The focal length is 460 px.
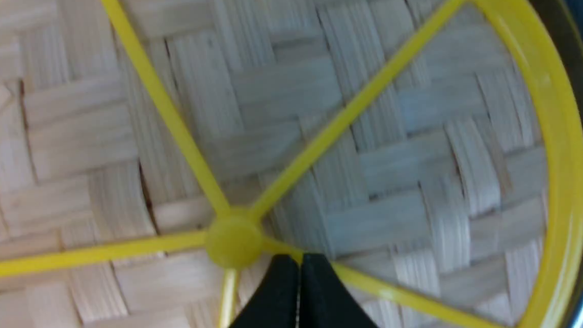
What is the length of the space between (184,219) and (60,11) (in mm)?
58

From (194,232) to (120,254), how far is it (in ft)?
0.061

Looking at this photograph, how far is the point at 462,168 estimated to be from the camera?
0.125 metres

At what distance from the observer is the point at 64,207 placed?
0.110 meters

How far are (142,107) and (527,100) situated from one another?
10.6 cm

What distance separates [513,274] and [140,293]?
0.342 feet

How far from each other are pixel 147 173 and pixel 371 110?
5.9 centimetres

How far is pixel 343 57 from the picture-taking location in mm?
118

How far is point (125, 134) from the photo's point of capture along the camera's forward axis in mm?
111

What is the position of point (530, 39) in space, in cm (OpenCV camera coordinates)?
(6.7, -3.5, 13.2)

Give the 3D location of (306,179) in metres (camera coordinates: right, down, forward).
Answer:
(0.004, 0.004, 0.117)

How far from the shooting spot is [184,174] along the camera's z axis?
11.3 centimetres

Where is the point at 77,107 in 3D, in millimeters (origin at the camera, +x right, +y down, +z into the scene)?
(-51, -13, 110)

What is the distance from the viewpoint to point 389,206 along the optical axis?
0.396 ft

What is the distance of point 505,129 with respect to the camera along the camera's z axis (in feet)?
0.426

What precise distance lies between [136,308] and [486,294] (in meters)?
0.096

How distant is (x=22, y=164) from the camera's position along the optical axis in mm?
110

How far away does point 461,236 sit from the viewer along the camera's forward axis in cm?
12.6
